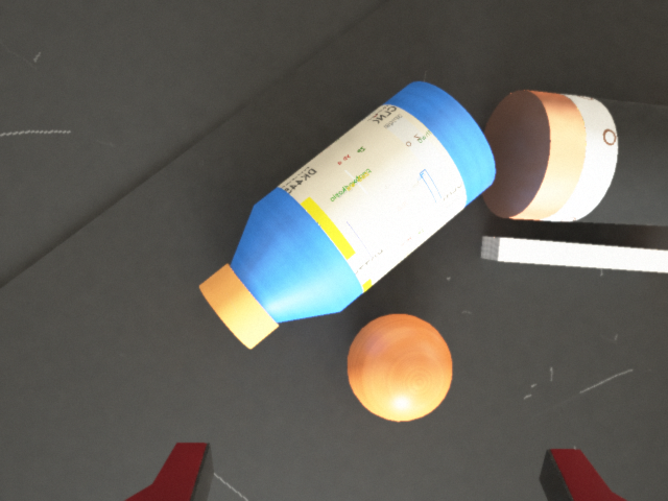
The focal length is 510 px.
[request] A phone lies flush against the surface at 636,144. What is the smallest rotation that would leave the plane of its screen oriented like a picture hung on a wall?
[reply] 81 degrees
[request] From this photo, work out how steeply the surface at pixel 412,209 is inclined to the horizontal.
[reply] 18 degrees
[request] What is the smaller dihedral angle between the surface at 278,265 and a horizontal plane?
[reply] 34 degrees
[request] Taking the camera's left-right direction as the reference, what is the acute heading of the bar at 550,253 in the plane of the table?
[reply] 5 degrees
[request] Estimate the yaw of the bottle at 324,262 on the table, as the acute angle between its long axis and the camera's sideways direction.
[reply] 38 degrees
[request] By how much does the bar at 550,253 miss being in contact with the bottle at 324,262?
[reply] 27 mm
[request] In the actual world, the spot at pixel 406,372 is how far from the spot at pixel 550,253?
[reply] 93 mm
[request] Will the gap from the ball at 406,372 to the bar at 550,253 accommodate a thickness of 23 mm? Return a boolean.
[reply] true
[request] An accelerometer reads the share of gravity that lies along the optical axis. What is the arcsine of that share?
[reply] 76 degrees
